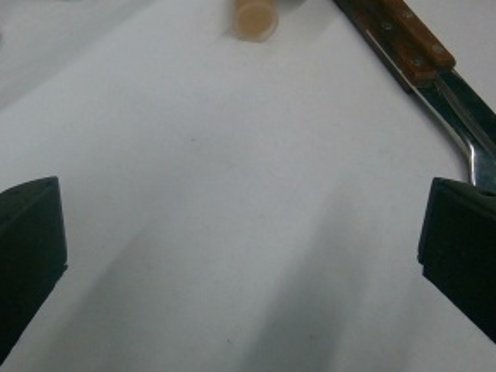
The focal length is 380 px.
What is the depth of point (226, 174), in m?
0.138
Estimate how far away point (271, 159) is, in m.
0.144
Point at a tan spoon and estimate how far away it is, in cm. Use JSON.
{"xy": [255, 14], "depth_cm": 17.4}
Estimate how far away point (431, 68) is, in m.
0.172
